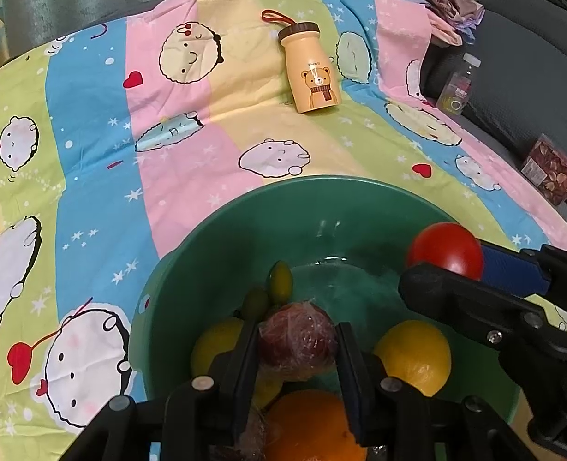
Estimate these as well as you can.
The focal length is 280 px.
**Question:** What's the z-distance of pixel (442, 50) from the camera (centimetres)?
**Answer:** Its depth is about 52.9 centimetres.

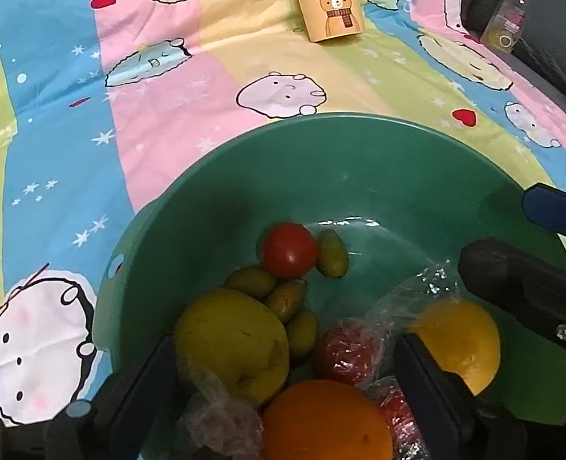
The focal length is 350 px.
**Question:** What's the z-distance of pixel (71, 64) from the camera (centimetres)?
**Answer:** Its depth is about 31.0 centimetres.

